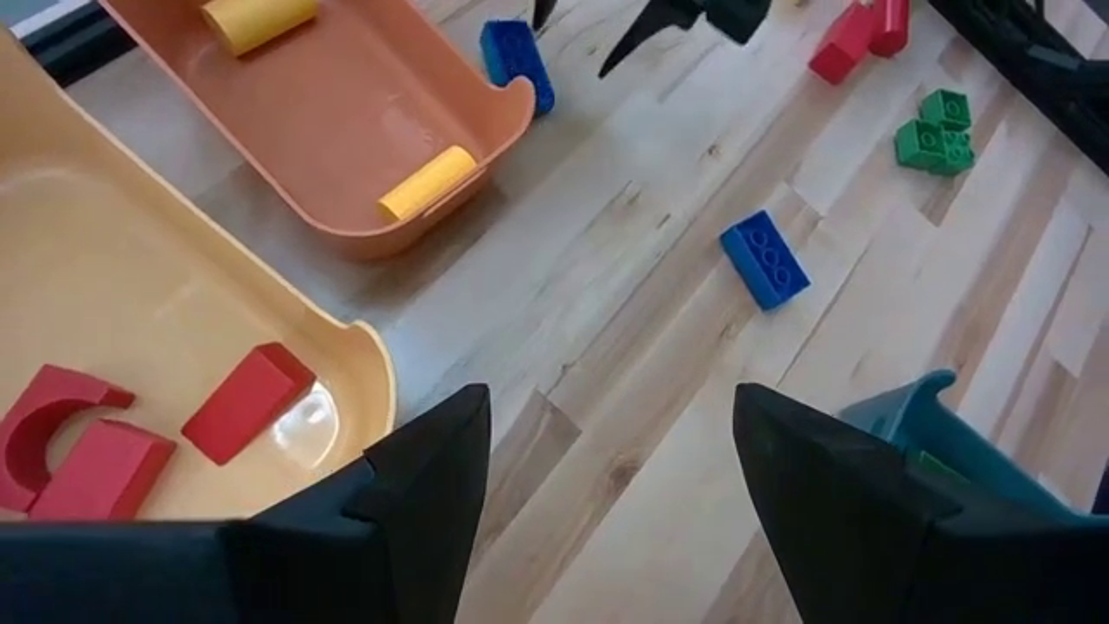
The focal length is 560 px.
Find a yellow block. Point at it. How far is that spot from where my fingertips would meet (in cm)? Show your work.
Where the fingertips would meet: at (611, 416), depth ≈ 11.0 cm
Yellow block: at (399, 198), depth ≈ 32.3 cm
Ahead = object depth - fingertip depth = 32.3 - 11.0 = 21.3 cm
Right of the fingertips ≈ -10.2 cm
Down from the fingertips ≈ -8.8 cm
Total distance = √(ahead² + right² + down²) = √(21.3² + (-10.2)² + (-8.8)²) = 25.2 cm
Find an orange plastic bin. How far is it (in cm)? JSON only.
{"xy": [340, 104], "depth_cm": 35.6}
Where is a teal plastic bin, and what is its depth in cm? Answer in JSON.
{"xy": [884, 413], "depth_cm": 33.8}
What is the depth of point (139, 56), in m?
0.33
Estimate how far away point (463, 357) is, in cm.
34.1
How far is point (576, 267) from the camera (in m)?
0.38
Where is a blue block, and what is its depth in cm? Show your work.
Position in the image: (752, 241)
Opposite edges: (741, 223), (788, 300)
Apparent size = √((788 - 741)² + (300 - 223)²) = 90 px
Physical size ≈ 6.4 cm
Depth = focal length × physical size / apparent size = 560 × 6.4 / 90 = 39.8 cm
